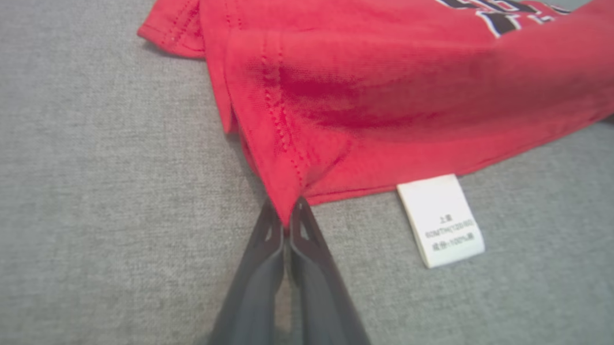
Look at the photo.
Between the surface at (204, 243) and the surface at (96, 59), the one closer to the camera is the surface at (204, 243).
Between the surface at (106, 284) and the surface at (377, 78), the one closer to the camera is the surface at (106, 284).
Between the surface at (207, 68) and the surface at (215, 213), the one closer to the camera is the surface at (215, 213).
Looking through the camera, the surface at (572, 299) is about 11 centimetres away.
